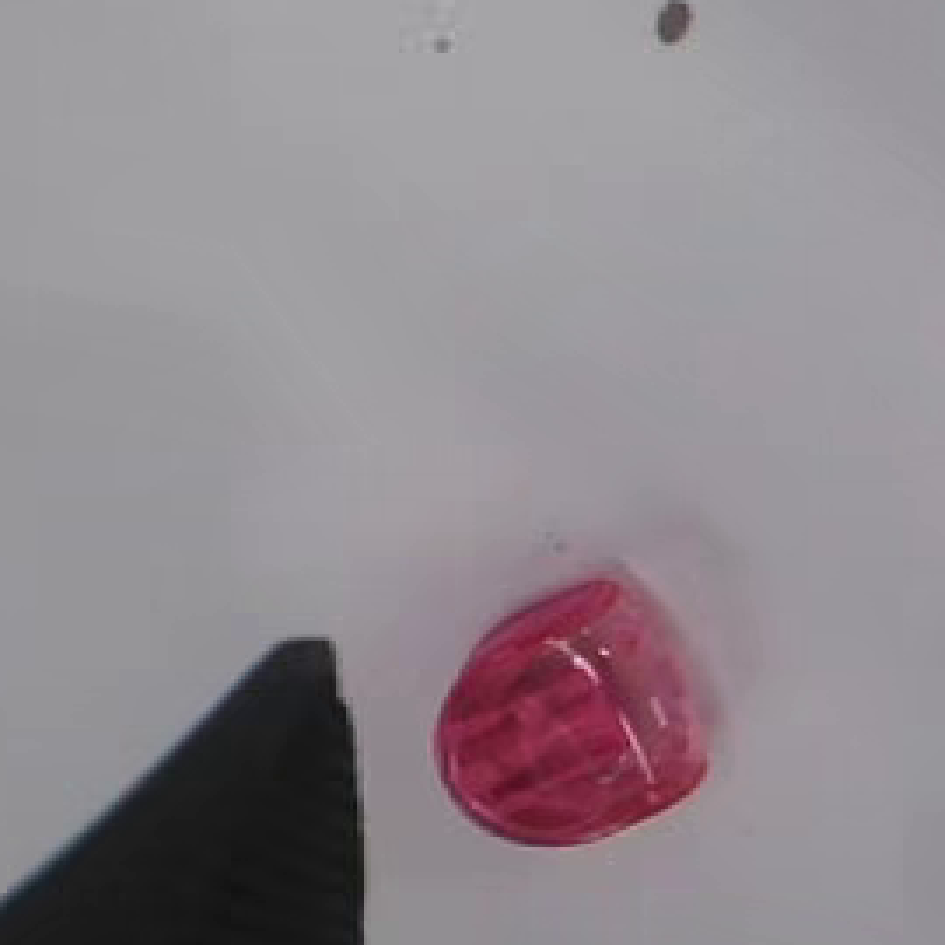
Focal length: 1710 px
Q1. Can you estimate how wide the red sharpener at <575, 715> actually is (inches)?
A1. around 1.8 inches

